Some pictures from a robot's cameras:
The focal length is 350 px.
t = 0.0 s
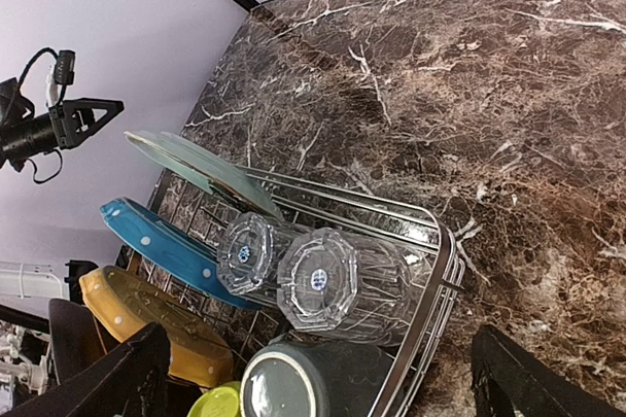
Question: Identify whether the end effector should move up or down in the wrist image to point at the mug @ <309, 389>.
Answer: down

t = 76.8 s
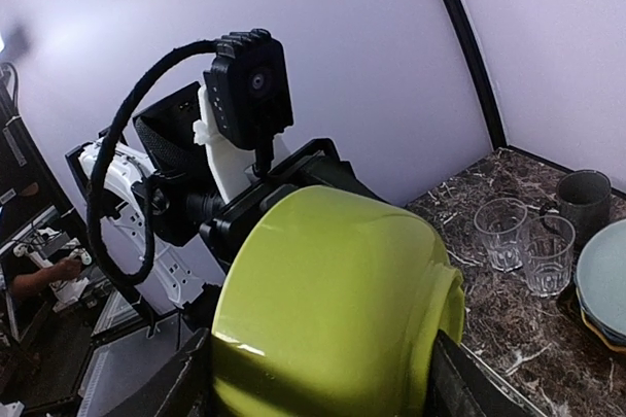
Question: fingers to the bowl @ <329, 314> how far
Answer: 2.0 centimeters

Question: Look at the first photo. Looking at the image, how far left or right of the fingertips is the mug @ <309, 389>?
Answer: 0.7 centimeters left

